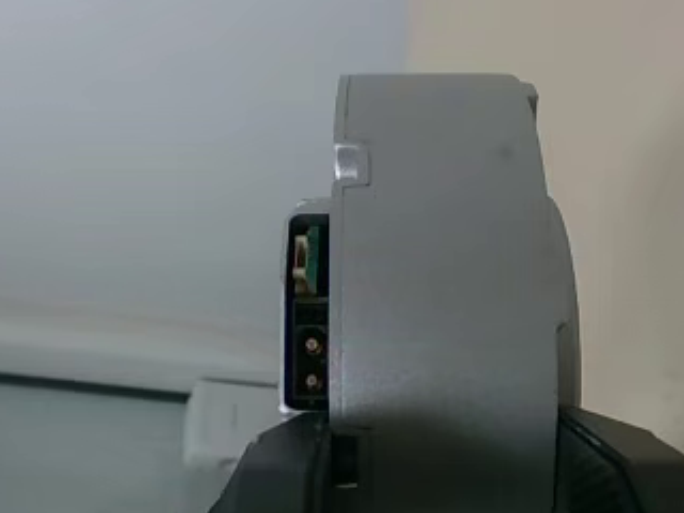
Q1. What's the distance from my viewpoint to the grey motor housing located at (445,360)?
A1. 8.9 centimetres

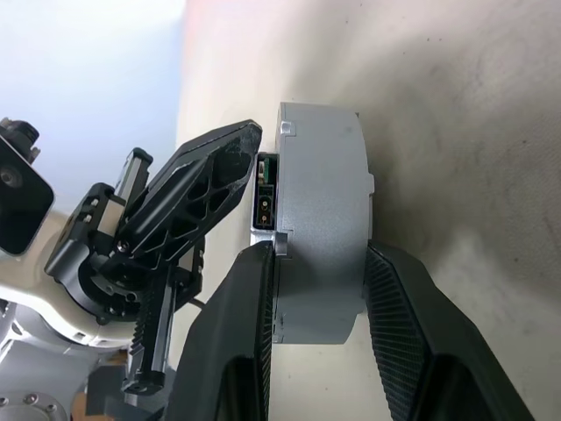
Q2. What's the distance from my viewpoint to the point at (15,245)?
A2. 12.9 centimetres

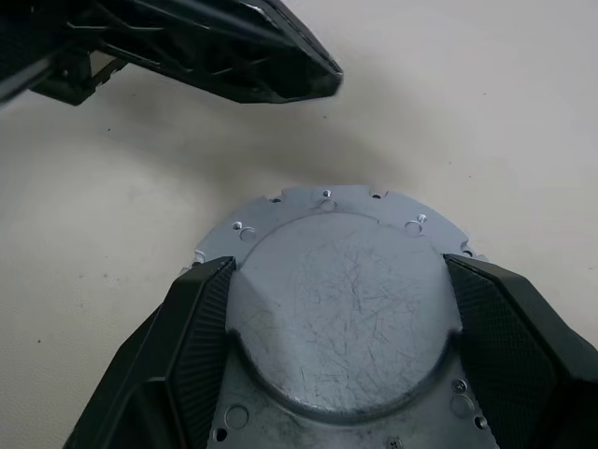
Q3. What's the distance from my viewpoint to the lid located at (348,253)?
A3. 9.9 centimetres

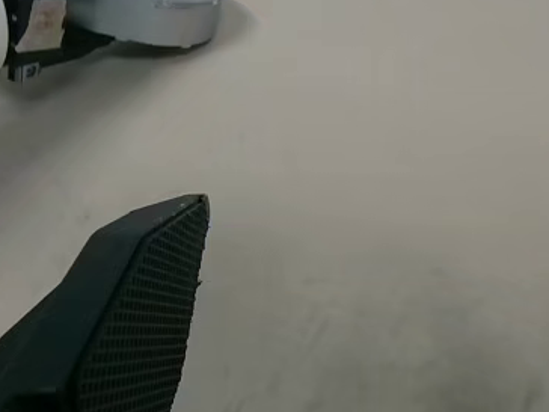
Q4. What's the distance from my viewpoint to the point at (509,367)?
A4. 15.9 centimetres

